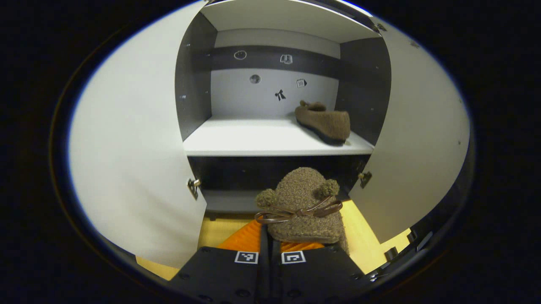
Query: Say how far the open shoe cabinet at (x=192, y=97) is from the point at (x=358, y=173).
1) 29.2 centimetres 2) 8.7 centimetres 3) 15.9 centimetres 4) 53.6 centimetres
Result: 4
Query: How far from the camera would you say the open shoe cabinet at (x=192, y=97) is?
1) 5.7 centimetres 2) 2.6 centimetres 3) 26.8 centimetres 4) 12.3 centimetres
Result: 3
Query: please estimate depth for the point at (x=373, y=170)
1) 29.1 centimetres 2) 17.3 centimetres
Result: 1
Query: How much farther from the viewer is the point at (x=351, y=209) than the point at (x=358, y=105)?
1) 23.8 centimetres 2) 10.9 centimetres
Result: 2
Query: Which one is farther, camera-wise: the point at (x=164, y=183) or the point at (x=356, y=134)?
1) the point at (x=164, y=183) 2) the point at (x=356, y=134)
Result: 2
